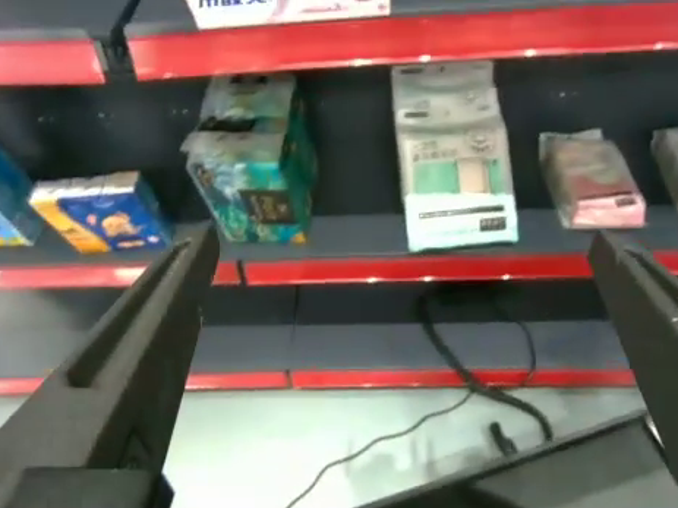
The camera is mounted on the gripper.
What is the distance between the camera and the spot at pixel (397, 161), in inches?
36.3 in.
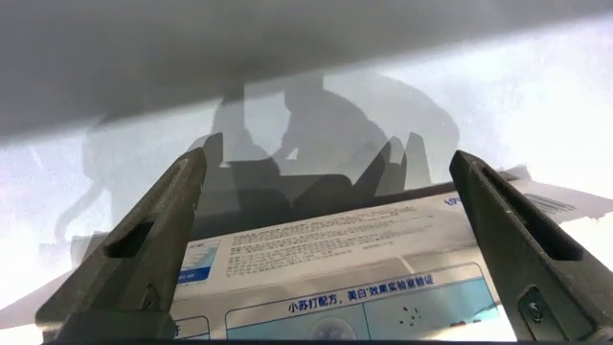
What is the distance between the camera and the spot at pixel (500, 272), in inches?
3.6 in.
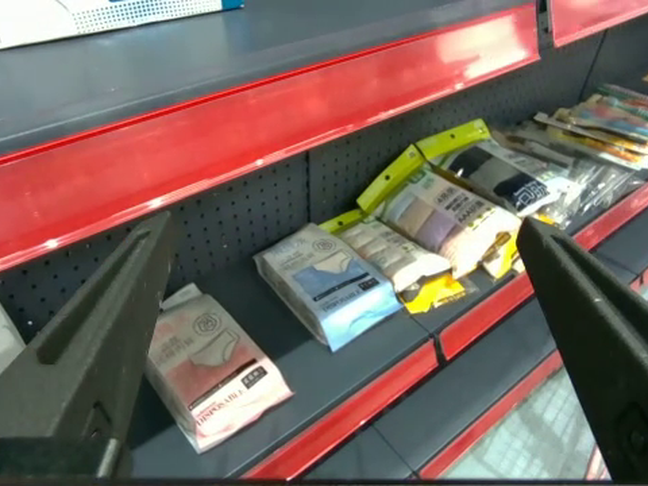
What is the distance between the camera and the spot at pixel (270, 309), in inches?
25.2 in.
